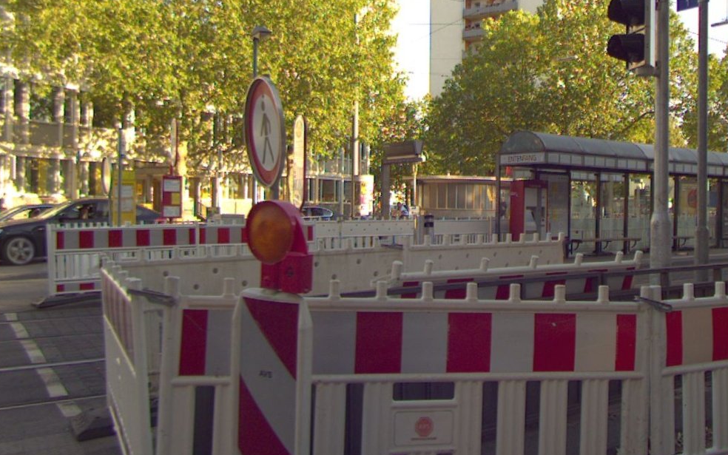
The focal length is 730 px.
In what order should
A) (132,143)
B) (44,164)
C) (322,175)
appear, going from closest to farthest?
(44,164) < (132,143) < (322,175)

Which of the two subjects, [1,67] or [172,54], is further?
[1,67]

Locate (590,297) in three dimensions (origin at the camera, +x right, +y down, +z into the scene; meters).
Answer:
(1.05, 0.31, 3.30)

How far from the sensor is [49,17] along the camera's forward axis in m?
28.1

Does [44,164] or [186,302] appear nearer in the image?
[186,302]

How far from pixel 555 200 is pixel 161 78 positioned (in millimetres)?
18658

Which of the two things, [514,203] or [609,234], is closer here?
[514,203]

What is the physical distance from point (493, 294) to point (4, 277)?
499 inches

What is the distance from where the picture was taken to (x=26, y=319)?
9861 mm

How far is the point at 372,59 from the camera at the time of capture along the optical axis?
38.9 meters

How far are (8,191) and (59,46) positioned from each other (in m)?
8.13

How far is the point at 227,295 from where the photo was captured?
5.23 m

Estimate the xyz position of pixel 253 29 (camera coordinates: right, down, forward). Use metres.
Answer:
(-2.00, -3.51, 13.53)

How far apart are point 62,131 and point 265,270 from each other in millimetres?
41766

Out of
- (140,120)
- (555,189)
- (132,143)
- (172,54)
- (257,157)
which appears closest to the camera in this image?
(257,157)

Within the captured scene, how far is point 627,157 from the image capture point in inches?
720

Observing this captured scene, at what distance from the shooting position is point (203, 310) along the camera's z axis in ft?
16.9

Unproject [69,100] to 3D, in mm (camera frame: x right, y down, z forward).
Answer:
(-15827, -6664, 41007)

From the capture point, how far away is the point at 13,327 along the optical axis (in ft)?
30.0

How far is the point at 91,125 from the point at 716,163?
110ft

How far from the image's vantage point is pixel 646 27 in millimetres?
5136

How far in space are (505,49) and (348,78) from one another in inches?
1271

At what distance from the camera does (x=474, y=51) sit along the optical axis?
58588 millimetres
